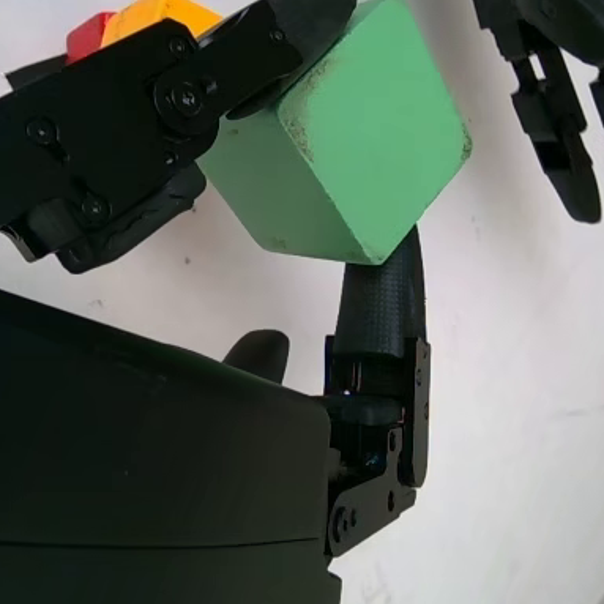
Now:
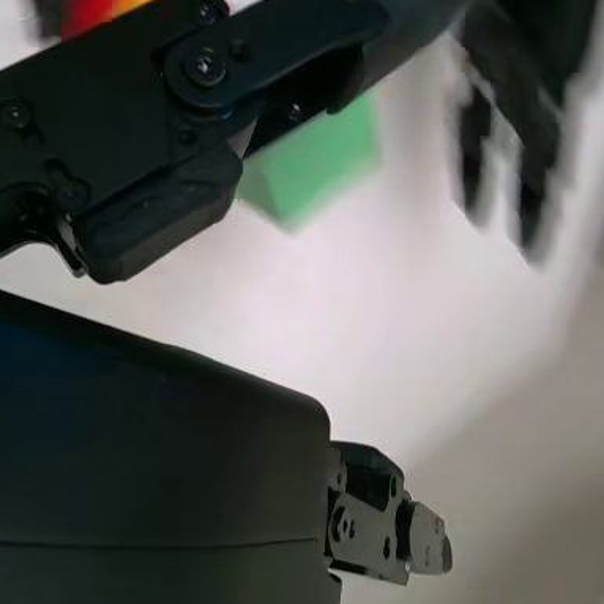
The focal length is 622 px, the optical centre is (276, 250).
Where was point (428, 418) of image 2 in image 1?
out of view
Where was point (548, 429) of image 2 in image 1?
out of view
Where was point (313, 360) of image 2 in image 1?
[464, 434]
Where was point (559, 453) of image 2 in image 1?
out of view
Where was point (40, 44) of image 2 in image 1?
hidden
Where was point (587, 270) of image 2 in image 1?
out of view
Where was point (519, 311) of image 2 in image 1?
out of view
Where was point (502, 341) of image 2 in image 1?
out of view
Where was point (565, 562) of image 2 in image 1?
out of view
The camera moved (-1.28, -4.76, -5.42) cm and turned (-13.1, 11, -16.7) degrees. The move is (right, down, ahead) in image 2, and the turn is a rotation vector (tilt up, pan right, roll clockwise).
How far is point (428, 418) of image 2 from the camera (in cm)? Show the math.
Match in image 1: out of view, so can't triangulate
Estimated depth ≈ 78.1 cm
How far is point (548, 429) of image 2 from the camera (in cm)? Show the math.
Match in image 1: out of view, so can't triangulate
Estimated depth ≈ 84.3 cm
